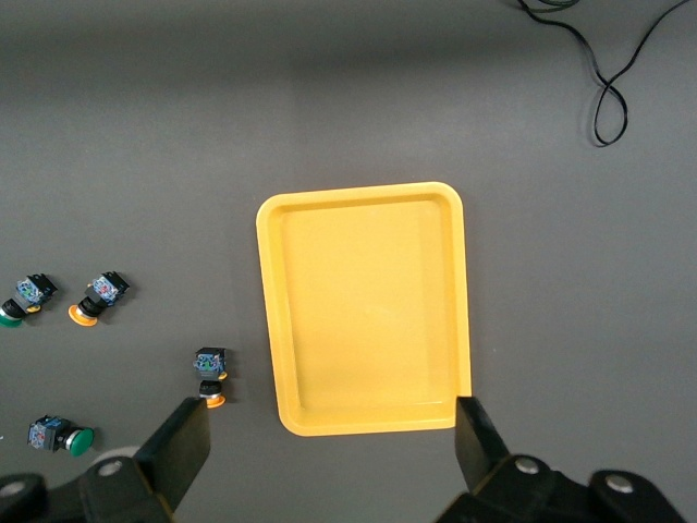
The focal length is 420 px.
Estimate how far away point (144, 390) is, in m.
0.623
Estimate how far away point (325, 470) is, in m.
0.627
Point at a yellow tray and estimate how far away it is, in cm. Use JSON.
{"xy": [364, 262], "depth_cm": 57.6}
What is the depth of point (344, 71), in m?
0.544
